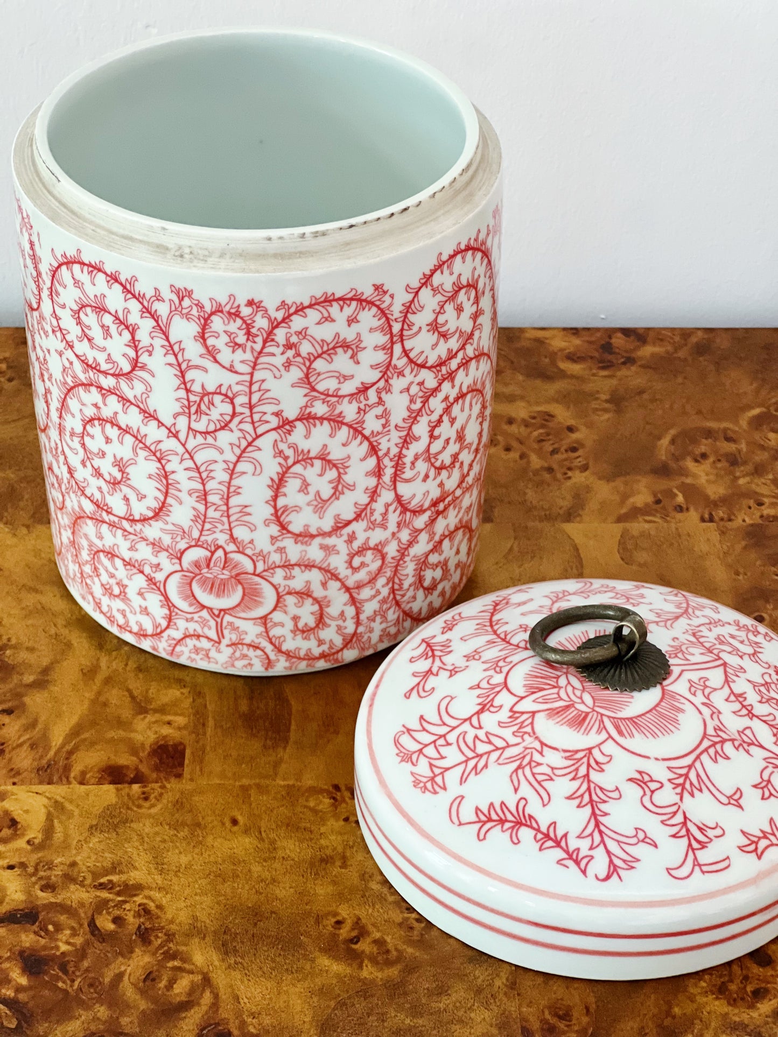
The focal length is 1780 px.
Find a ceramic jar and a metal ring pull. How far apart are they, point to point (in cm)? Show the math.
Ceramic jar: pixel (263, 341), depth ≈ 53.9 cm
Metal ring pull: pixel (606, 649), depth ≈ 54.9 cm
Gap in the image plane ≈ 14.1 cm
Depth gap = 54.9 - 53.9 = 1.0 cm
Total distance = sqrt(gap in the image plane^2 + depth gap^2) = sqrt(14.1^2 + 1.0^2) = 14.1 cm
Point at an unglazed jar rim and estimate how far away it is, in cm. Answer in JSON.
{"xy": [247, 235], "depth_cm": 52.9}
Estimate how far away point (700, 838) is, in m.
0.520
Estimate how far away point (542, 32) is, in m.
0.754
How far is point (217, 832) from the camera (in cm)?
58.0
